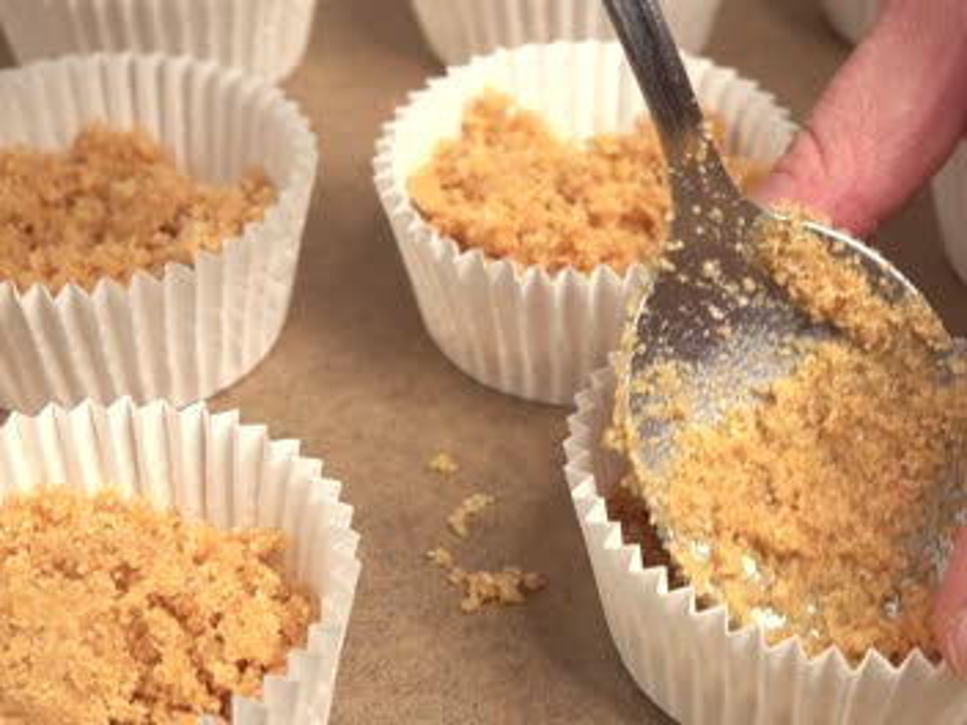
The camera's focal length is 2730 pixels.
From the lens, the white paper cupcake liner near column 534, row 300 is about 41 cm away.
